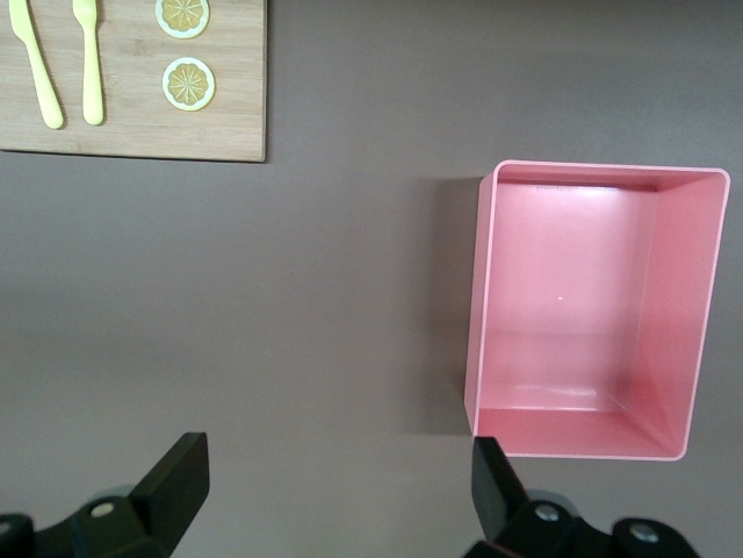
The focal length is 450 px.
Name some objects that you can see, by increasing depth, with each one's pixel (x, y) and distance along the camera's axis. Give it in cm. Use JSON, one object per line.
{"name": "wooden board", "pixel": [135, 52], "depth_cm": 50.2}
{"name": "yellow knife", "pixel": [43, 87], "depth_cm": 50.4}
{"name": "lemon slice", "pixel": [188, 84], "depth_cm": 50.9}
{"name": "pink plastic bin", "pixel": [593, 284], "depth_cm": 56.2}

